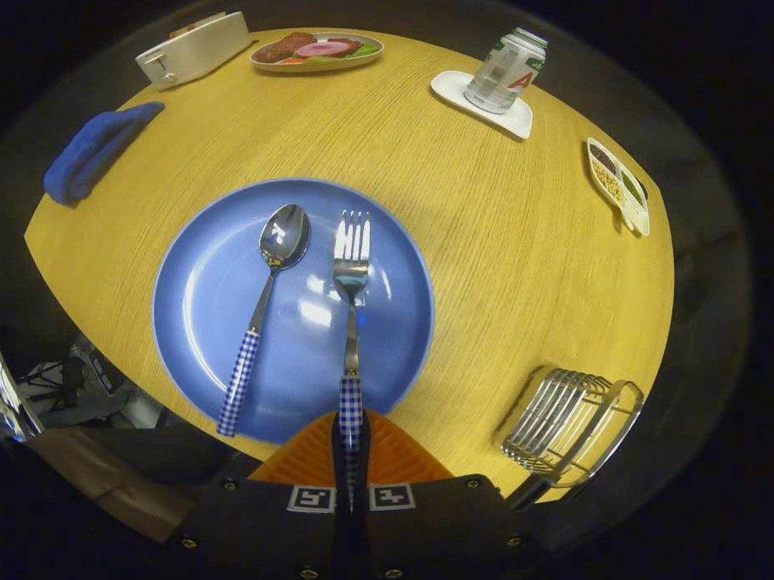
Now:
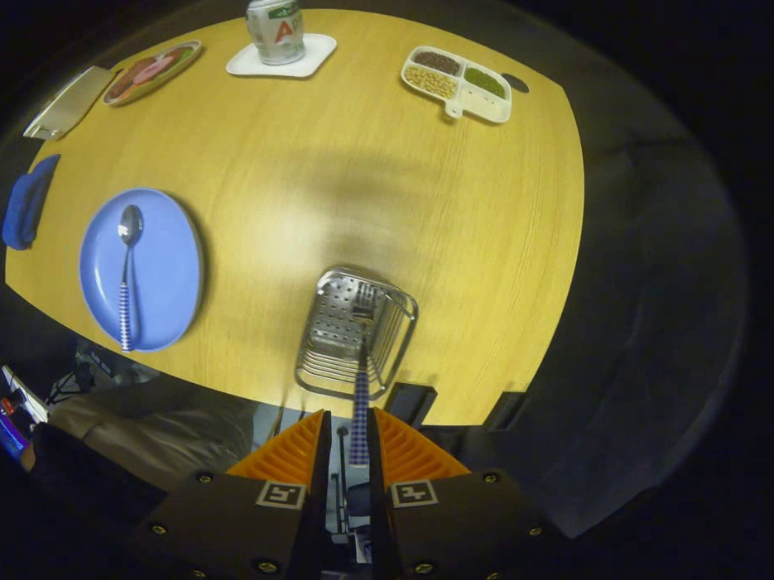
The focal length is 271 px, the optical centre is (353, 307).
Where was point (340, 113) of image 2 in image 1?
[555, 196]
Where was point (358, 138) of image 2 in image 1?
[571, 230]
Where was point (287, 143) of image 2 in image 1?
[518, 210]
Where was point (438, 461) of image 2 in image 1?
on the gripper
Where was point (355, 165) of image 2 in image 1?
[570, 258]
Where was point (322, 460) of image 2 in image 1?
on the gripper
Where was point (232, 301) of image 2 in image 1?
[422, 393]
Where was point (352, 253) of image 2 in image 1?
[558, 353]
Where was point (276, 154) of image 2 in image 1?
[508, 218]
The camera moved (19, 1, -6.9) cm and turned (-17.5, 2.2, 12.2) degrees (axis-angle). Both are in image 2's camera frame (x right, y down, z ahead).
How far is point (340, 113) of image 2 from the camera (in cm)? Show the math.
Same point in image 1: (555, 196)
Lens distortion: too large to triangulate
Depth by eye ≈ 23.1 cm
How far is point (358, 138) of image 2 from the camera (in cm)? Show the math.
Same point in image 1: (571, 230)
Lens distortion: too large to triangulate
Depth by eye ≈ 24.2 cm
